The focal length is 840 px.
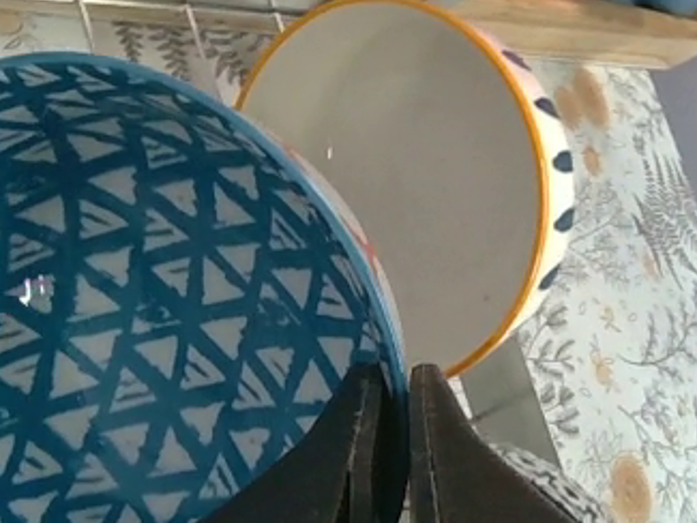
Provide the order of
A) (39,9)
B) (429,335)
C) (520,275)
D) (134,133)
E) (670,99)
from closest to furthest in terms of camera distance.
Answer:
(134,133)
(520,275)
(429,335)
(39,9)
(670,99)

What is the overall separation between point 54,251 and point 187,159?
0.123 feet

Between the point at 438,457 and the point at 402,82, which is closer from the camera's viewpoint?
the point at 438,457

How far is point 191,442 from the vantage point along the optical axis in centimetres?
17.6

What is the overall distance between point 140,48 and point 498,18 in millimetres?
198

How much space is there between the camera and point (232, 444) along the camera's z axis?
0.570 feet

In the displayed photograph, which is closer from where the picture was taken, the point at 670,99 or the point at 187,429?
the point at 187,429

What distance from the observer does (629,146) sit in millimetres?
583

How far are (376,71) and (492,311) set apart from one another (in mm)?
79

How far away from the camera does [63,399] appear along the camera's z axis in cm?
17.8

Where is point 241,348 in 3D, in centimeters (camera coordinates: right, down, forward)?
(-2.2, 1.8, 17.3)

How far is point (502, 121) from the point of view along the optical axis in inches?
8.46

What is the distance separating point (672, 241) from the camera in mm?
587

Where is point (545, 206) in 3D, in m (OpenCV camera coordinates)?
(0.050, -0.014, 0.208)

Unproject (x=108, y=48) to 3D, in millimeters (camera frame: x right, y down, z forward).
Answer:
(-86, -77, 306)

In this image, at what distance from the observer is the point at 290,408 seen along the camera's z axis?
168mm

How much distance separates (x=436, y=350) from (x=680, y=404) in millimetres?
355

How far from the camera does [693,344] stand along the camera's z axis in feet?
1.843

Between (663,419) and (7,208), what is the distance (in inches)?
17.15

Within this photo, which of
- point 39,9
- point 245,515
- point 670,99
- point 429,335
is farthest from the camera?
point 670,99

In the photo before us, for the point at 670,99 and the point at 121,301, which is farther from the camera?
the point at 670,99

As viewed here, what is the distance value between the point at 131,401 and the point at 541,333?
300 mm

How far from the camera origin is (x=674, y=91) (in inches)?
26.77
